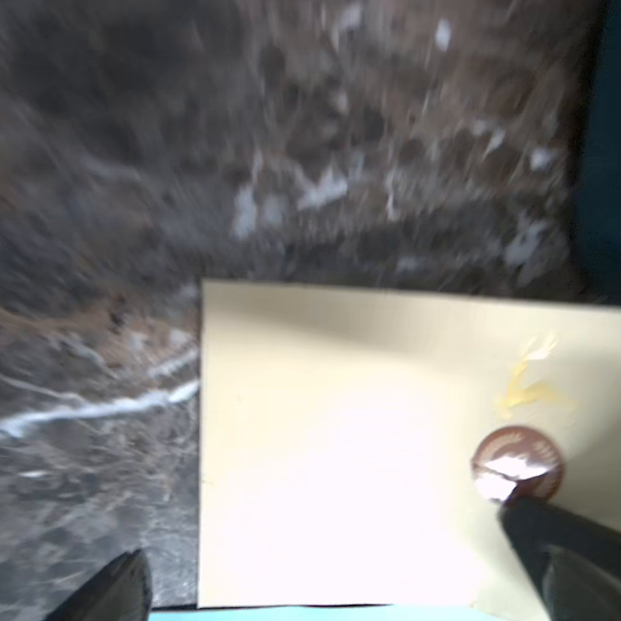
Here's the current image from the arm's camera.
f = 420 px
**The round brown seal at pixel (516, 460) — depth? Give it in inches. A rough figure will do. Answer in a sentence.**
The range from the camera to the round brown seal at pixel (516, 460) is 6 in.

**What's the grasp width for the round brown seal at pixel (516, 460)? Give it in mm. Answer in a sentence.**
The span of the round brown seal at pixel (516, 460) from edge to edge is 30 mm.

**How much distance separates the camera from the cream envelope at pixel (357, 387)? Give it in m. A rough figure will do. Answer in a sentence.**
Measured from the camera, the cream envelope at pixel (357, 387) is 0.15 m away.

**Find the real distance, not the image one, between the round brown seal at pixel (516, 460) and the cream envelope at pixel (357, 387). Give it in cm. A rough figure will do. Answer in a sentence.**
The actual distance between the round brown seal at pixel (516, 460) and the cream envelope at pixel (357, 387) is close to 6 cm.

